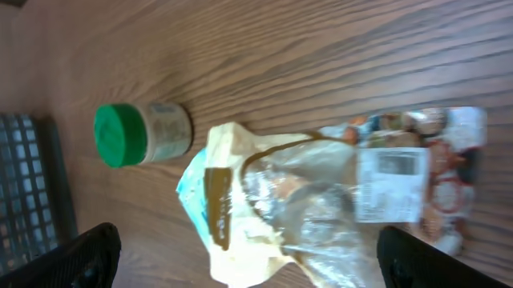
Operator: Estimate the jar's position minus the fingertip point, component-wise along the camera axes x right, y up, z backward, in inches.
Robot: -4.3, 1.8, -6.3
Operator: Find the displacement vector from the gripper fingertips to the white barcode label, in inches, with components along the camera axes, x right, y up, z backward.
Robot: 3.7, 0.7, -3.2
